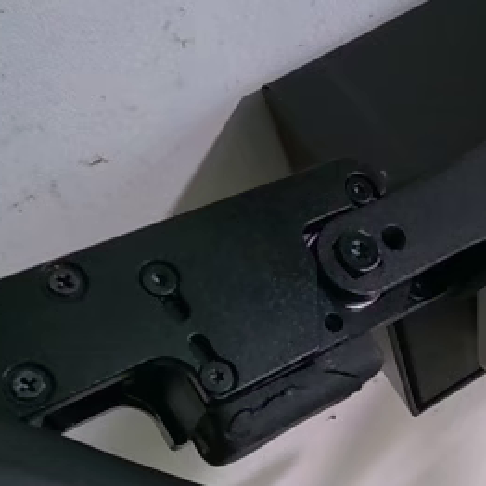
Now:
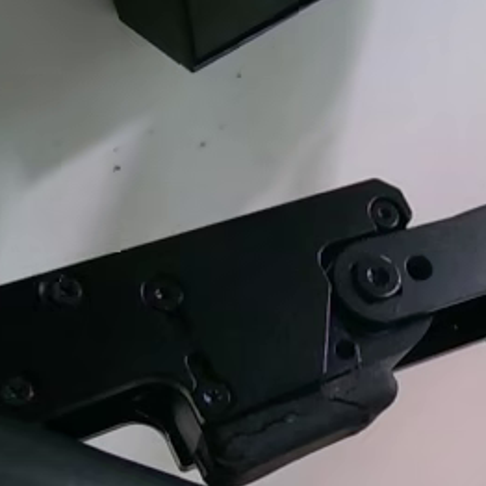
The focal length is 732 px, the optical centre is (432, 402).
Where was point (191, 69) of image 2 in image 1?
[414, 413]
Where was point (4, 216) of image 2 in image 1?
[215, 479]
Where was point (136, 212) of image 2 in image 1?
[356, 437]
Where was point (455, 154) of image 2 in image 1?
out of view
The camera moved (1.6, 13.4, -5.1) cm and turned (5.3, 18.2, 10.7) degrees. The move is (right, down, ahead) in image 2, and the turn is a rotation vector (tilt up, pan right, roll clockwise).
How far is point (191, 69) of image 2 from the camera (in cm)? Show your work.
Match in image 1: (414, 413)
Lens distortion: small
With the camera's turn undone = (414, 413) rotated by (-5.3, -18.2, -10.7) degrees = (181, 510)
Parallax in y = 510 - 69 = 441 px
Pixels from centre = 510 - 402 = 108 px
Depth = (focal length * move down - pixels from centre * move ahead) / parallax = (732 * 13.4 - 108 * (-5.1)) / 441 = (9808.8 - (-550.8)) / 441 = 10359.6 / 441 = 23.5 cm
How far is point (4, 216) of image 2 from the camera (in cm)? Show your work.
Match in image 1: (215, 479)
Lens distortion: too large to triangulate
Depth: about 25.8 cm
